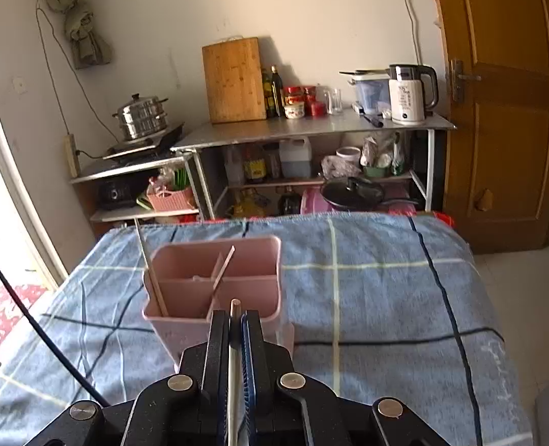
**Question:** What distance is there between the pink caddy at (218, 287) and pixel (443, 203) (cm)? Return JSON.
**Answer:** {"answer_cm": 139}

**Question:** What distance is there between pixel (143, 346) and the desk at (386, 307) (cm)? Return JSON.
**Answer:** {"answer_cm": 35}

**Question:** What distance is there between pixel (193, 118) and pixel (318, 176) (cm)? Return JSON.
**Answer:** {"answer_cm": 78}

